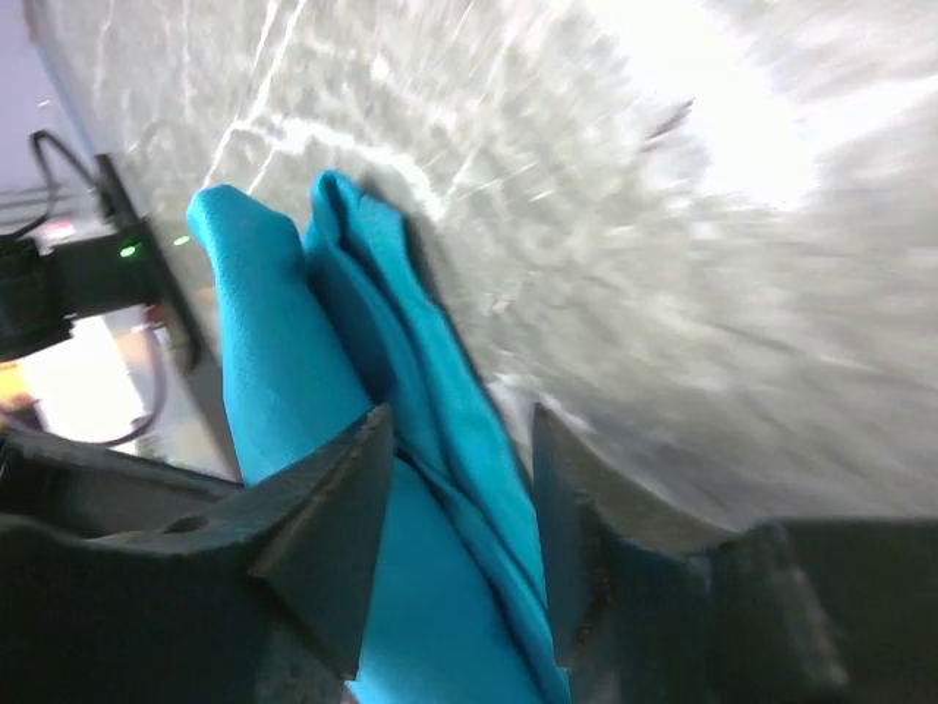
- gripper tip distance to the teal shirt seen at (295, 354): 7 cm.
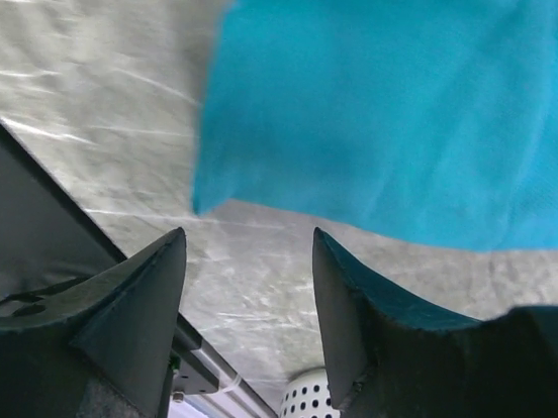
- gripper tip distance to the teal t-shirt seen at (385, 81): 7 cm.
